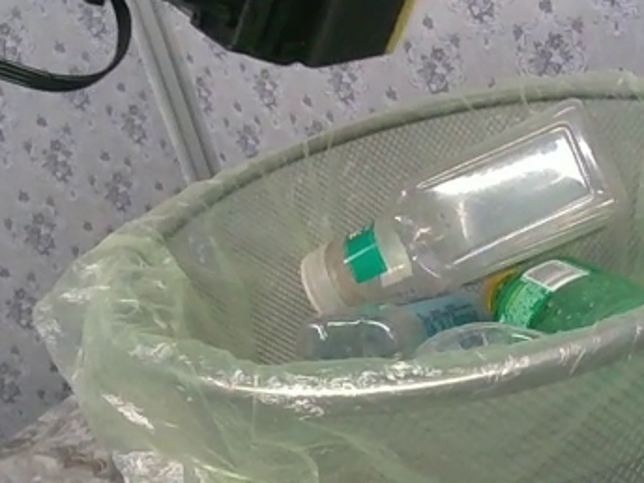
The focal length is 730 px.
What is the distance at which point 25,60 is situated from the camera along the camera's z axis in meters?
0.816

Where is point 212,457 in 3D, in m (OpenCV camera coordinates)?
(-0.034, 0.068, 0.223)

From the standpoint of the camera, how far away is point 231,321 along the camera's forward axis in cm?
36.0

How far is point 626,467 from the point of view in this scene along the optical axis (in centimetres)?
20.9

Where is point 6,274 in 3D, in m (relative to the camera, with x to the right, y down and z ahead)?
(-0.349, 0.037, 0.808)

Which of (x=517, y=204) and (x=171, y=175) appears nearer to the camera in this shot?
(x=517, y=204)

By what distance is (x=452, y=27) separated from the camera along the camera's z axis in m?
0.695

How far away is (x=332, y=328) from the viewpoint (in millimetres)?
311

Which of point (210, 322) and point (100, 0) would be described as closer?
point (100, 0)

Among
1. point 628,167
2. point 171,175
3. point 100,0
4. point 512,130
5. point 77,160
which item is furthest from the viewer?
point 171,175

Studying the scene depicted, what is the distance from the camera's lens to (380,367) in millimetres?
186

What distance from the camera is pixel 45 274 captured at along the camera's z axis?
0.843 metres

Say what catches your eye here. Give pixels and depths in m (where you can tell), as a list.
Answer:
- clear bottle (468, 231)
- green bottle (571, 294): 0.293 m
- green bag (190, 437): 0.225 m

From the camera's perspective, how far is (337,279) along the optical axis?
0.381 metres

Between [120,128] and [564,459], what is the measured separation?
80.4 centimetres

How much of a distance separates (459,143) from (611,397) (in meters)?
0.241

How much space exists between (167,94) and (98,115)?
9.7 cm

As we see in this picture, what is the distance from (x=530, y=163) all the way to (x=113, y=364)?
0.205 m
